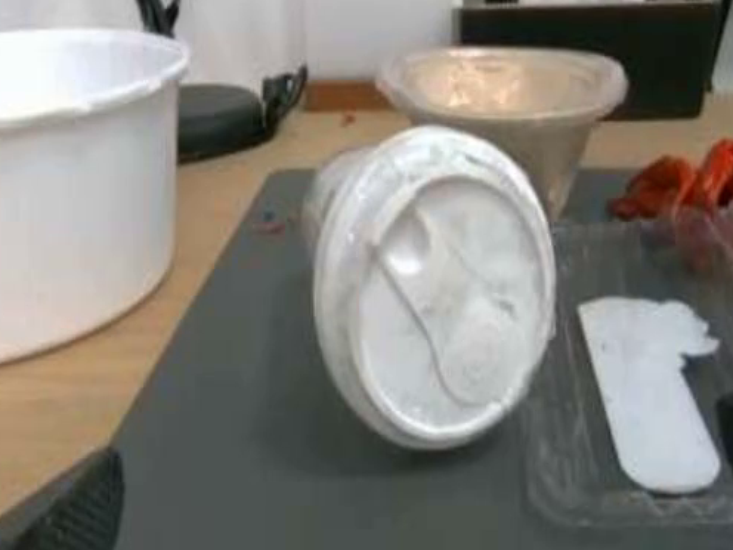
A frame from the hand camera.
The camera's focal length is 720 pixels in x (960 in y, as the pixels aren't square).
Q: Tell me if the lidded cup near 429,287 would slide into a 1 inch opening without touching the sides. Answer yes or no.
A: No
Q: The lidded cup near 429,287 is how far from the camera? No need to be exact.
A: 24 centimetres
